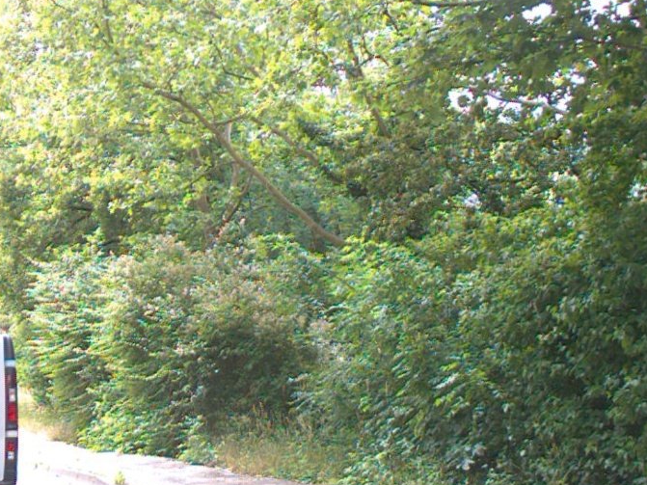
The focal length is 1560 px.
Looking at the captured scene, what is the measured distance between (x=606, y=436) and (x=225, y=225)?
17010 millimetres

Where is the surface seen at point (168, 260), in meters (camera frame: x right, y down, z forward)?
(-2.76, 0.31, 27.58)

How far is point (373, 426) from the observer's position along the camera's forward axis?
20526mm

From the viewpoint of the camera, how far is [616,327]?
14.2 meters

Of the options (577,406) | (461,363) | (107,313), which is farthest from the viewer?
(107,313)

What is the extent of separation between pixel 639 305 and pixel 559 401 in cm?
140

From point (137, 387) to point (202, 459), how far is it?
4.44 metres

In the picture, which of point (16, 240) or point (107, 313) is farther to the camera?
point (16, 240)

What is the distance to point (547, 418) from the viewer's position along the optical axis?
15.7 metres

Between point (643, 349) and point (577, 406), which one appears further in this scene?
point (577, 406)

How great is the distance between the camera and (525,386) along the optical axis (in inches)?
650

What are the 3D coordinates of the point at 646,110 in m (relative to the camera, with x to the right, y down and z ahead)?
(2.99, -1.16, 15.04)

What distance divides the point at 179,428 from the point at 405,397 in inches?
317

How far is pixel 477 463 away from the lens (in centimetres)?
1763

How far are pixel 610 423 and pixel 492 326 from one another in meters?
2.22

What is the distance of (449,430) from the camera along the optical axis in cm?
1747

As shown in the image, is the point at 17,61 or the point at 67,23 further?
the point at 17,61

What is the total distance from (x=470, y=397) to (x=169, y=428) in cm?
990

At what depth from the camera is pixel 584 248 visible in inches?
568

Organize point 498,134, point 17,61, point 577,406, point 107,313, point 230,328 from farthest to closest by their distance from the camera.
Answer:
point 17,61 → point 107,313 → point 230,328 → point 498,134 → point 577,406

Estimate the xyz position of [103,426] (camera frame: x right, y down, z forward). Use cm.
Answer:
(-427, 341, 2996)

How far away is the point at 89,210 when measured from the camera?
36.6 meters

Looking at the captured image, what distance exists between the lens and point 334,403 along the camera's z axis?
65.8ft
